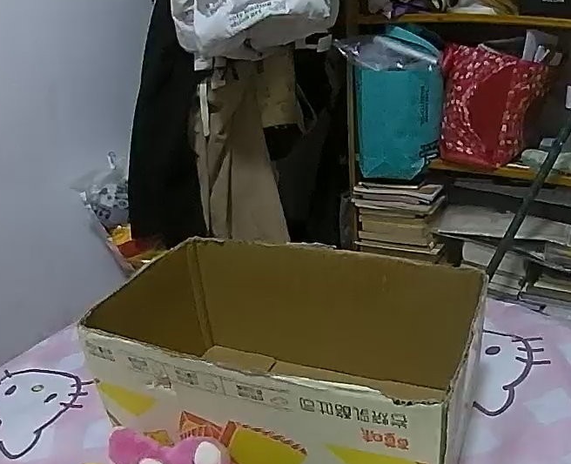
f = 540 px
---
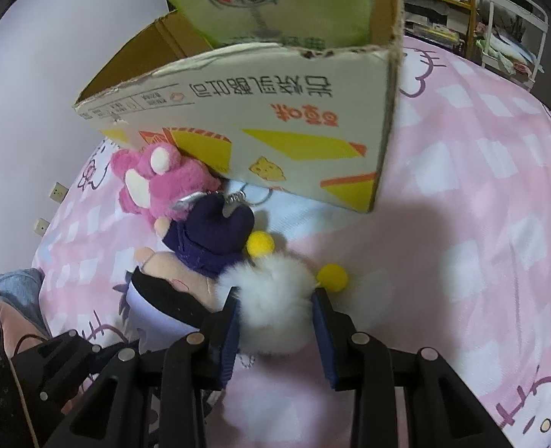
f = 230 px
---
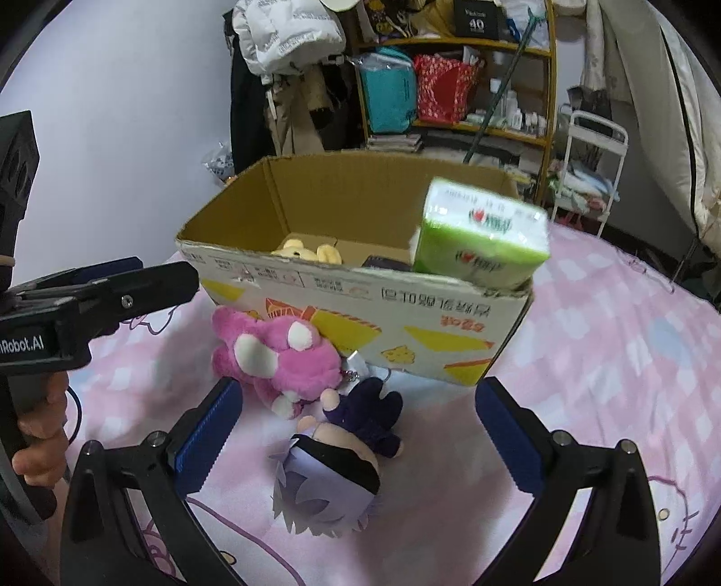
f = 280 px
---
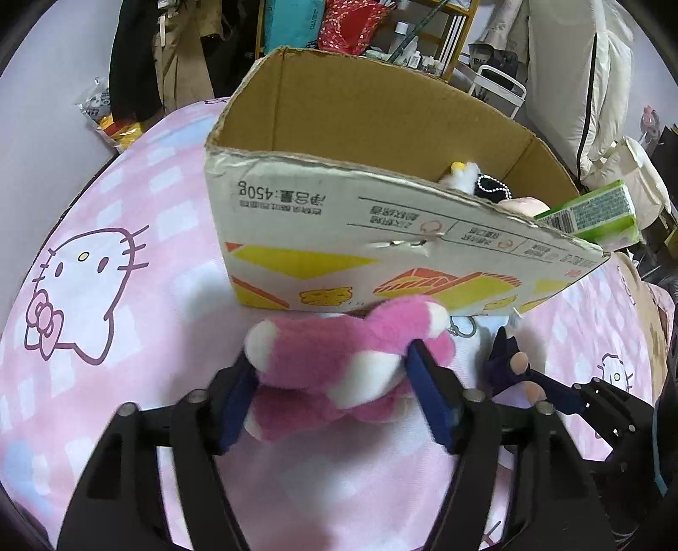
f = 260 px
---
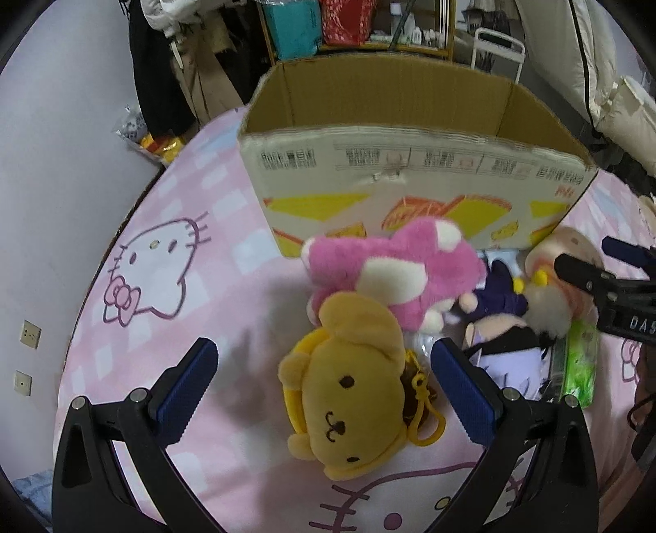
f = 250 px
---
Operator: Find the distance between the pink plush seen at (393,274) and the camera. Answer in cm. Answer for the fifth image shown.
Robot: 14.6
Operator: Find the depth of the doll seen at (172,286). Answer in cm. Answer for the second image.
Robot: 11.6
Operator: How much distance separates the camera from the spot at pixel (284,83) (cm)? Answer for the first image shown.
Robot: 126.5
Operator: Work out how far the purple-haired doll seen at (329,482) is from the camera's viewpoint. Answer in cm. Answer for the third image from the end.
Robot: 12.6
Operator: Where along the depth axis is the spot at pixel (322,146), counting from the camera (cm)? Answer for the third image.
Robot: 99.1
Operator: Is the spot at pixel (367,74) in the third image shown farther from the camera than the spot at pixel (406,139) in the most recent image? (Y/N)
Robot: Y
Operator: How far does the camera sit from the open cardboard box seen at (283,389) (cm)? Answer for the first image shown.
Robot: 26.6
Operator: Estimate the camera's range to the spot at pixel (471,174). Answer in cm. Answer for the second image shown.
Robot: 12.3
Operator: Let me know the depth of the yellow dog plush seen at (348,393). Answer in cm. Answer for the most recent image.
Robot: 10.8
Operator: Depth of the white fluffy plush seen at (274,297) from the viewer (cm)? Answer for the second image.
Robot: 10.9
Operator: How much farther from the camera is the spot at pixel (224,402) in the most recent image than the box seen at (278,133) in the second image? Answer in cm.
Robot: 5.6
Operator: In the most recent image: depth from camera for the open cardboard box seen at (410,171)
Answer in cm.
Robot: 11.5
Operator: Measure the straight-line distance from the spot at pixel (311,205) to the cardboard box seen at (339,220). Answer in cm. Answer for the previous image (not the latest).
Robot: 1.1
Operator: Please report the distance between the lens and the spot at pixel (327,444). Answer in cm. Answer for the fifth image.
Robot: 10.7
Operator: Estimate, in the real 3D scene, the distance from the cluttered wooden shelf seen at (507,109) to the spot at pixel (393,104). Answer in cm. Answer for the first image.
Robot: 23.5
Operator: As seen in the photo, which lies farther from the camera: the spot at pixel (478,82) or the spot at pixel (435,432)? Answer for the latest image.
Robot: spot at pixel (478,82)
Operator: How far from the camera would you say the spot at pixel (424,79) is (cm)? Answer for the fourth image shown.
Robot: 14.7
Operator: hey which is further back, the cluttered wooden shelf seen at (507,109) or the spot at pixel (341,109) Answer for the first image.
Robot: spot at pixel (341,109)
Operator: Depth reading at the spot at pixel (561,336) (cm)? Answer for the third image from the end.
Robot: 20.8
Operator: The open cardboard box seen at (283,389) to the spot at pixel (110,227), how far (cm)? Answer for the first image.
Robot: 115.1
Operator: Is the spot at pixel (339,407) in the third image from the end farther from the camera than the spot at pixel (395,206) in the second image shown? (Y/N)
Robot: Y
